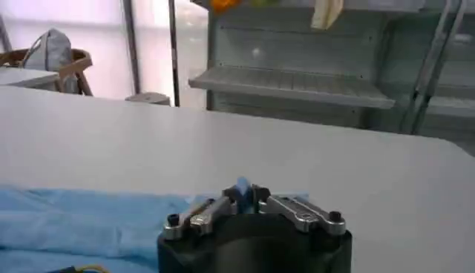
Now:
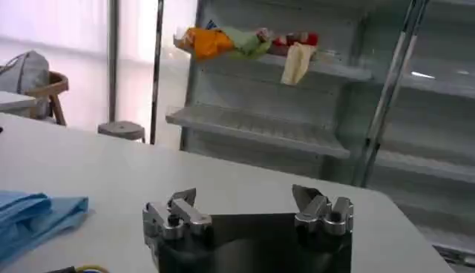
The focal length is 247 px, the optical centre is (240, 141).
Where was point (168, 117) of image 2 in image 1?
[190, 81]
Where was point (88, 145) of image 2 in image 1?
[110, 112]
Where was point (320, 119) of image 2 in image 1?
[357, 68]
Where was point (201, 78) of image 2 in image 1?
[221, 36]
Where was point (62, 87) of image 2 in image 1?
[86, 63]
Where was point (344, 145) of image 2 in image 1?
[387, 94]
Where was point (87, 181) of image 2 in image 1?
[110, 146]
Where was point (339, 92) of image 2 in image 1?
[379, 34]
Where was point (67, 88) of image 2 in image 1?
[90, 63]
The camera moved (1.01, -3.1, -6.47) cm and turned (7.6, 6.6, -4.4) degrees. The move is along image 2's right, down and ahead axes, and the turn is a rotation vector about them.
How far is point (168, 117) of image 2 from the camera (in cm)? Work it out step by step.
Match in image 1: (190, 81)
Lens distortion: small
Without the rotation = (190, 81) rotated by (-7.6, -6.6, 4.4) degrees = (165, 109)
Disparity in y = 109 − 117 = -8 px, too small to triangulate
Depth ≈ 122.7 cm
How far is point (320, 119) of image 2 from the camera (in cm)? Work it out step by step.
Match in image 1: (357, 68)
Lens distortion: small
Without the rotation = (357, 68) rotated by (-7.6, -6.6, 4.4) degrees = (325, 112)
Disparity in y = 112 − 119 = -7 px, too small to triangulate
Depth ≈ 147.4 cm
